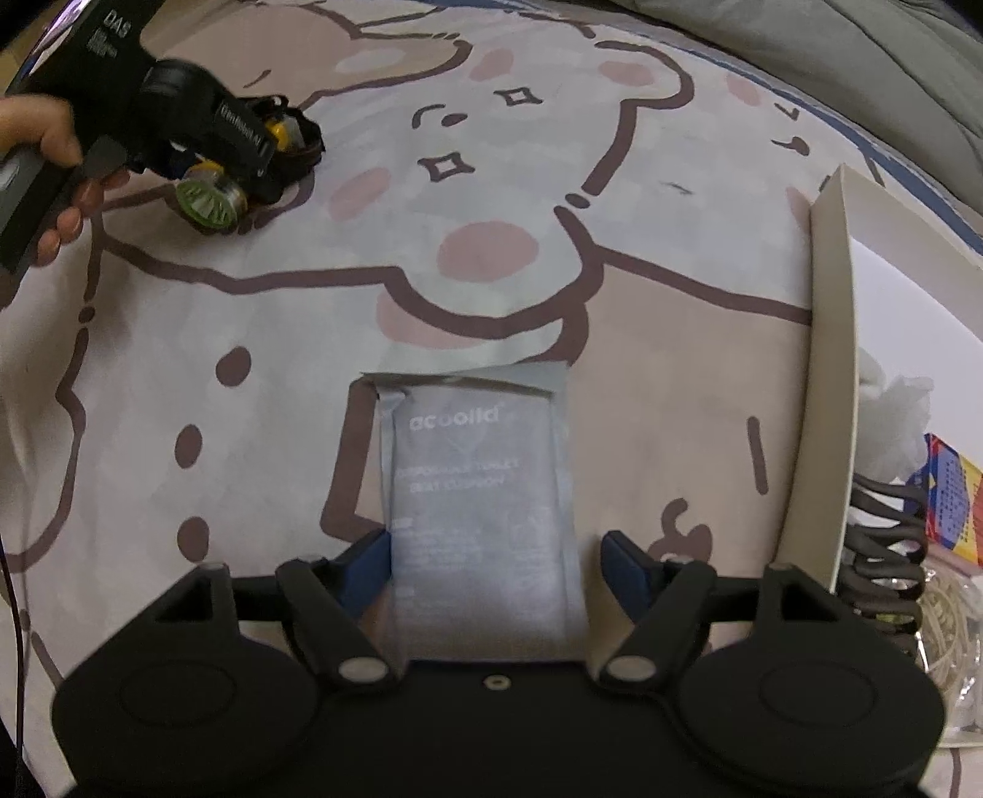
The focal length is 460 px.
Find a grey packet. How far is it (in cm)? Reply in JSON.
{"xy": [483, 504], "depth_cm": 16.4}
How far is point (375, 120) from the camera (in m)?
0.265
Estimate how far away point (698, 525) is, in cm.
17.3
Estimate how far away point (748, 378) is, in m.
0.198
